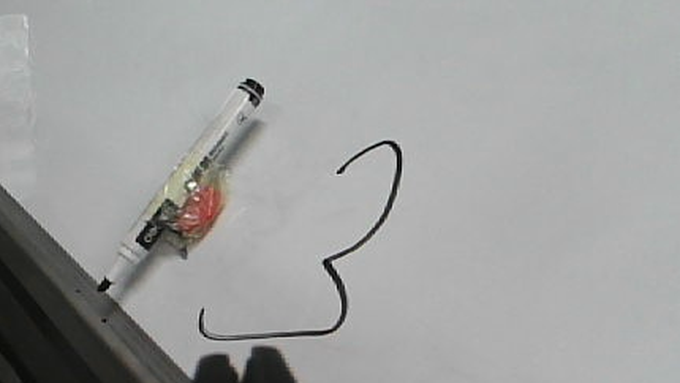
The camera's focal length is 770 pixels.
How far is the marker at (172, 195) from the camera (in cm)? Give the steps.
Real size ≈ 13.9 cm
Endpoints: (102, 290), (257, 82)
Size in the image = sqrt((257 - 102)^2 + (290 - 82)^2) = 259 px
Depth = focal length * real size / size in the image = 770 * 13.9 / 259 = 41.3 cm
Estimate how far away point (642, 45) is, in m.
0.331
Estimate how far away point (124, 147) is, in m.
0.493
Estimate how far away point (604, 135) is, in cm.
31.6
